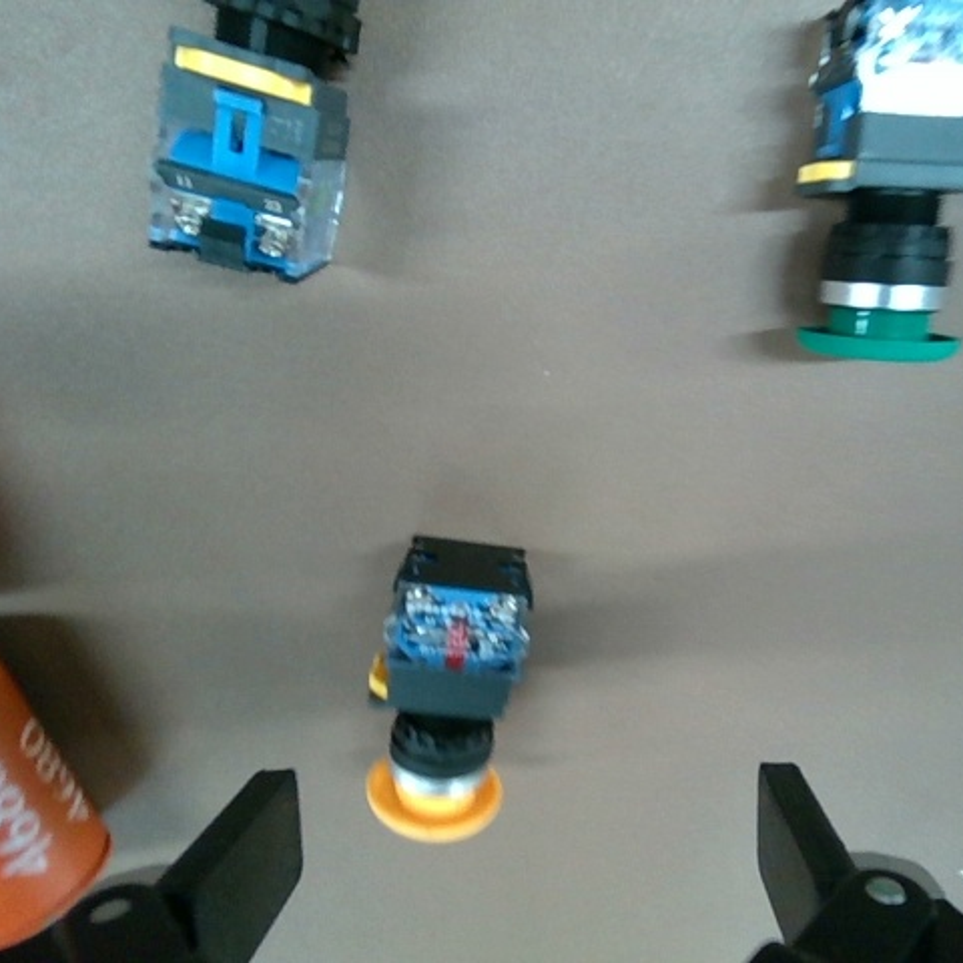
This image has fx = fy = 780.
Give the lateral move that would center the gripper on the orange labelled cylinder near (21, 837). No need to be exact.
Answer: Left 0.14 metres
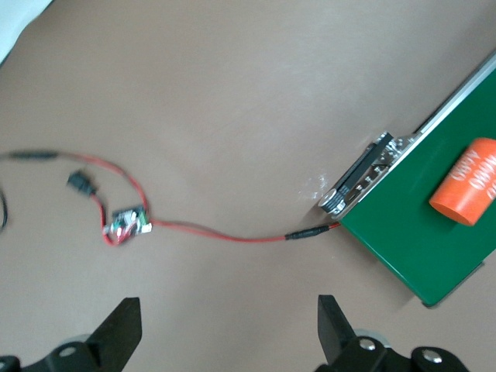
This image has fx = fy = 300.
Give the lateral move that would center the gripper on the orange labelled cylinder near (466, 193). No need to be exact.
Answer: Right 0.23 metres
